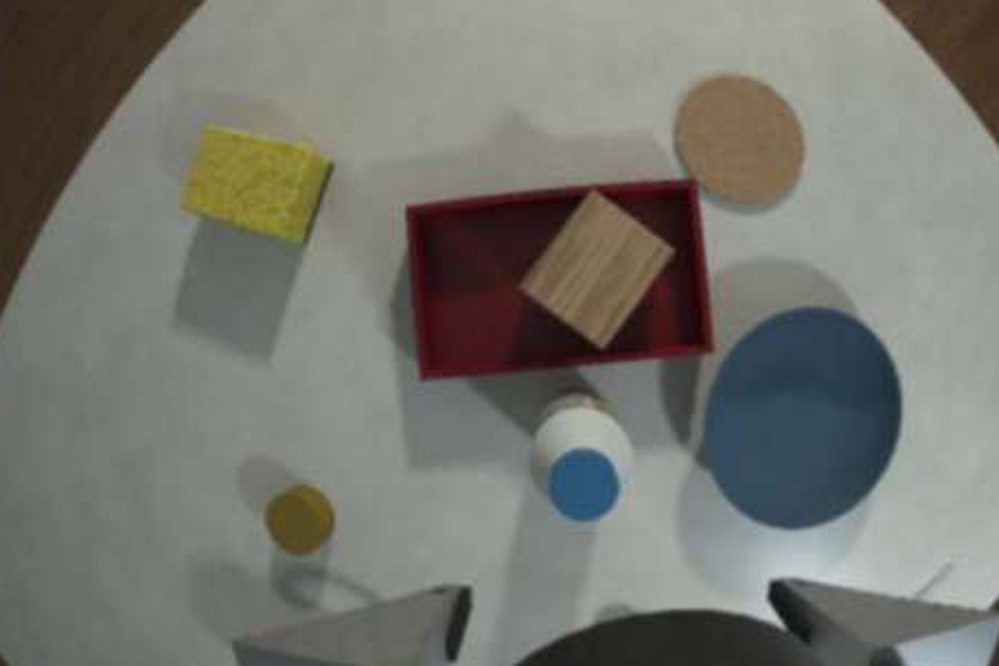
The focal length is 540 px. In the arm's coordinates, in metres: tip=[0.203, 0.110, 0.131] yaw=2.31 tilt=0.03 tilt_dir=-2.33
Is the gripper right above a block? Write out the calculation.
Block: pixel (596, 268)
Where the gripper would land: (600, 488)
Offset right in the image ≈ 0.002 m
Offset up in the image ≈ 0.099 m
Image right, in the arm's axes = (cos(yaw), sin(yaw)) = (cos(2.31), sin(2.31)) = (-0.674, 0.739)
Image up, in the arm's axes = (-sin(yaw), cos(yaw)) = (-0.739, -0.674)
Move = offset right × image right + offset up × image up = 0.002 × (-0.674, 0.739) + 0.099 × (-0.739, -0.674) = (-0.075, -0.065) m
Target = tip + move = (0.203, 0.110) + (-0.075, -0.065) = (0.128, 0.045) m
Length of the move = √((-0.075)² + (-0.065)²) = 0.099 m
Lined up (within 0.02 m)? 0.099 ≥ 0.02, so no
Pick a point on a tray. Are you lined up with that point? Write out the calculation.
Tray: pixel (502, 246)
Where the gripper would land: (600, 488)
Offset right in the image ≈ -0.056 m
Offset up in the image ≈ 0.118 m
Image right, in the arm's axes = (cos(yaw), sin(yaw)) = (cos(2.31), sin(2.31)) = (-0.674, 0.739)
Image up, in the arm's axes = (-sin(yaw), cos(yaw)) = (-0.739, -0.674)
Move = offset right × image right + offset up × image up = -0.056 × (-0.674, 0.739) + 0.118 × (-0.739, -0.674) = (-0.049, -0.121) m
Target = tip + move = (0.203, 0.110) + (-0.049, -0.121) = (0.154, -0.011) m
Length of the move = √((-0.049)² + (-0.121)²) = 0.131 m
Lined up (within 0.02 m)? 0.131 ≥ 0.02, so no
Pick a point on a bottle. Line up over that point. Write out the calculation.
Bottle: pixel (579, 469)
Where the gripper would land: (600, 488)
Offset right in the image ≈ -0.009 m
Offset up in the image ≈ 0.008 m
Image right, in the arm's axes = (cos(yaw), sin(yaw)) = (cos(2.31), sin(2.31)) = (-0.674, 0.739)
Image up, in the arm's axes = (-sin(yaw), cos(yaw)) = (-0.739, -0.674)
Move = offset right × image right + offset up × image up = -0.009 × (-0.674, 0.739) + 0.008 × (-0.739, -0.674) = (0.000, -0.012) m
Target = tip + move = (0.203, 0.110) + (0.000, -0.012) = (0.203, 0.098) m
Length of the move = √(0.000² + (-0.012)²) = 0.012 m
Lined up already (within 0.02 m)? 0.012 < 0.02, so yes
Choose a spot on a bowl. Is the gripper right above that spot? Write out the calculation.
Bowl: pixel (802, 417)
Where the gripper would land: (600, 488)
Offset right in the image ≈ 0.151 m
Offset up in the image ≈ 0.006 m
Image right, in the arm's axes = (cos(yaw), sin(yaw)) = (cos(2.31), sin(2.31)) = (-0.674, 0.739)
Image up, in the arm's axes = (-sin(yaw), cos(yaw)) = (-0.739, -0.674)
Move = offset right × image right + offset up × image up = 0.151 × (-0.674, 0.739) + 0.006 × (-0.739, -0.674) = (-0.106, 0.108) m
Target = tip + move = (0.203, 0.110) + (-0.106, 0.108) = (0.097, 0.218) m
Length of the move = √((-0.106)² + 0.108²) = 0.151 m
Lined up (within 0.02 m)? 0.151 ≥ 0.02, so no
